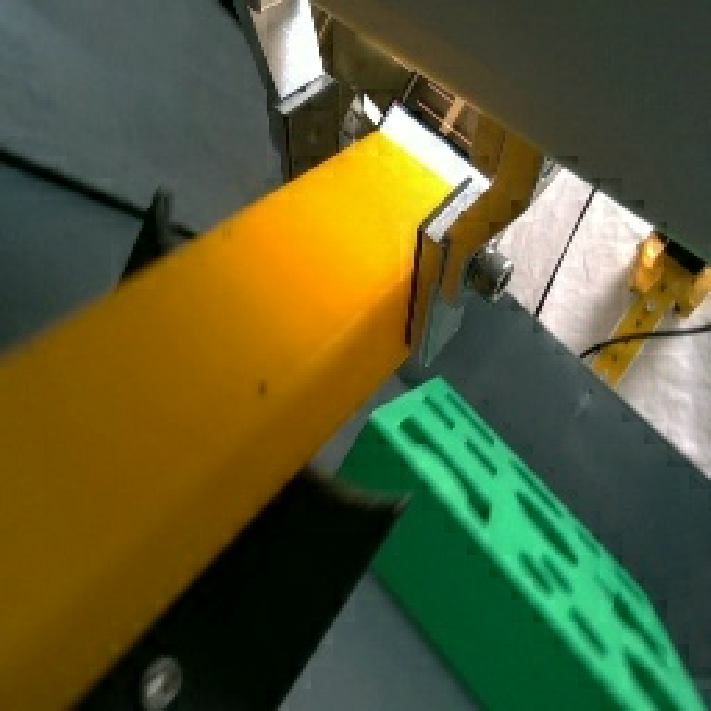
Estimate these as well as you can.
**Question:** Report the depth value at the surface at x=98, y=606. (Unit: cm)
**Answer:** 8.0 cm.

**Question:** What's the spatial distance between the surface at x=98, y=606 and the surface at x=484, y=448? (Unit: cm)
**Answer:** 31.3 cm.

**Question:** Straight-line distance, the surface at x=304, y=406 to the surface at x=542, y=381? (Unit: cm)
**Answer:** 46.5 cm.

